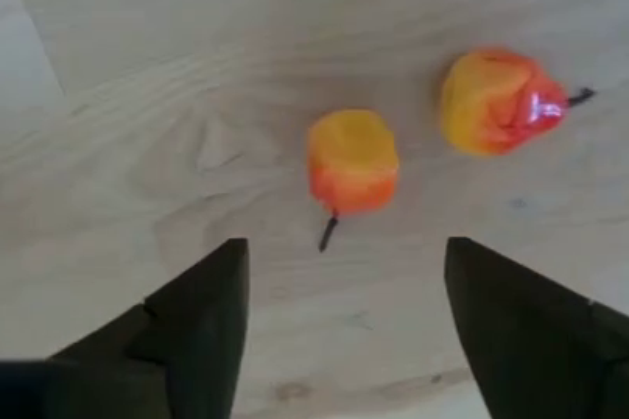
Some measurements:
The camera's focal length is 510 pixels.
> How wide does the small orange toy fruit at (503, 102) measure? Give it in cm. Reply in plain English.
I'd estimate 3.2 cm.
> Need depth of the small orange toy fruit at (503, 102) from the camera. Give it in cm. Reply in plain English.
13.9 cm or so.
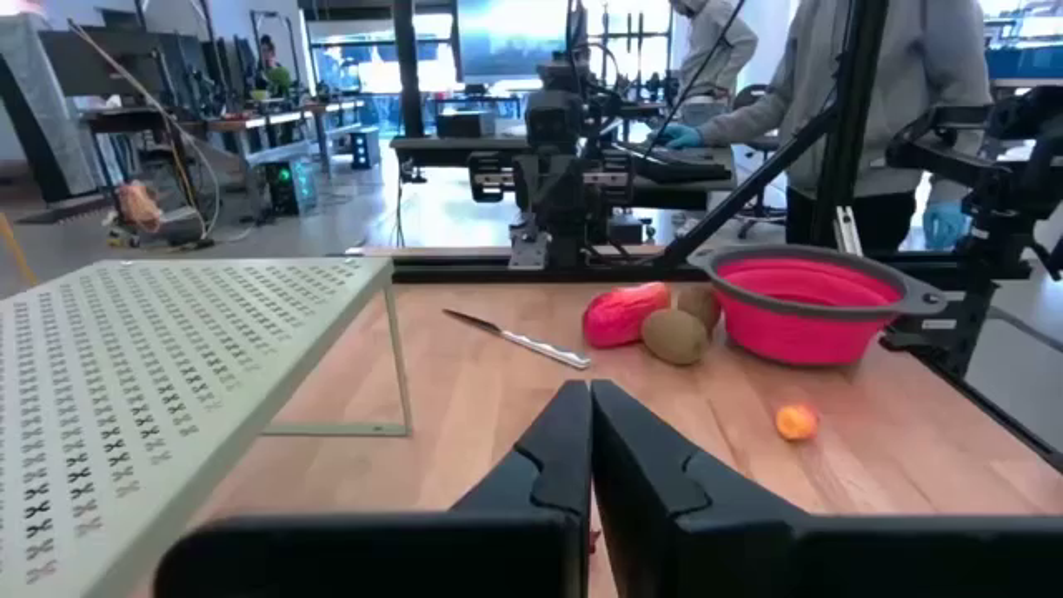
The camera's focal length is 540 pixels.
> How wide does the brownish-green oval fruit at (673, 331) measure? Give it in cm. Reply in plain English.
I'd estimate 6.7 cm.
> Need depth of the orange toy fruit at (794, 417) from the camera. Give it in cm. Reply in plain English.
42.9 cm or so.
